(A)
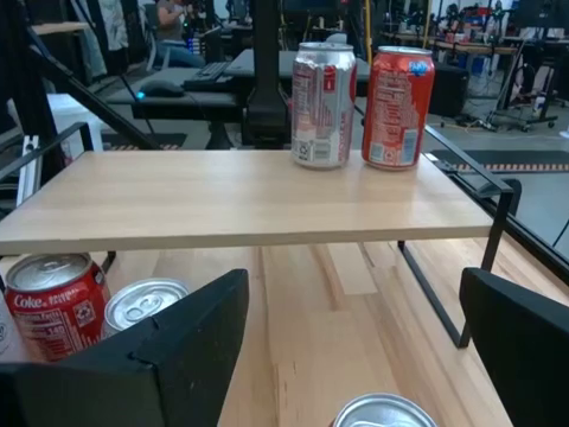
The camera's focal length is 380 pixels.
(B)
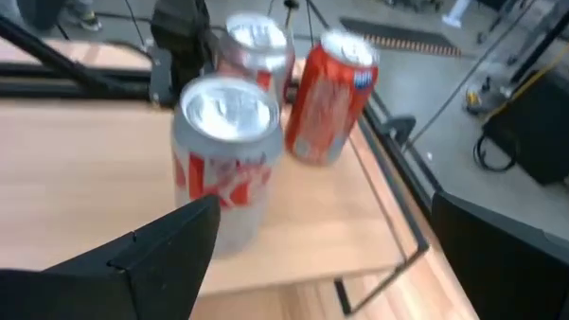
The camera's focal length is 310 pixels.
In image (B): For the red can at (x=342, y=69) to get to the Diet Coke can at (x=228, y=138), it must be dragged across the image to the left.
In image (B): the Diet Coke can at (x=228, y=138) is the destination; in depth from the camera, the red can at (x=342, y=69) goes closer
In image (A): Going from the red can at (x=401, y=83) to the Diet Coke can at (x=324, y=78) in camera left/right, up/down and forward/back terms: 75 mm left, 3 mm up and 3 mm back.
